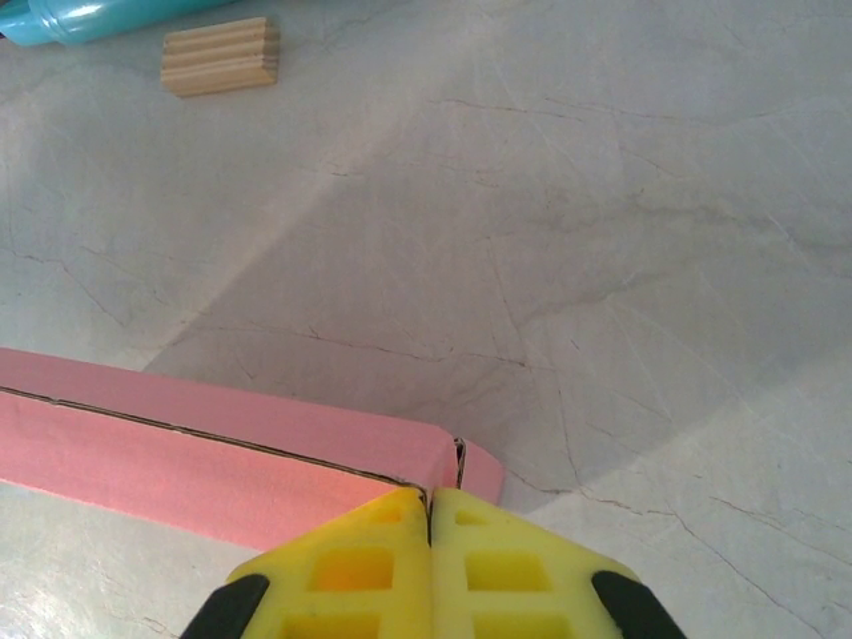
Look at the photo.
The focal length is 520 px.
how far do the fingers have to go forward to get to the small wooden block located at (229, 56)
Around 23 centimetres
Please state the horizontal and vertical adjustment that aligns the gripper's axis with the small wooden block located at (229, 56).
10 centimetres to the left and 8 centimetres up
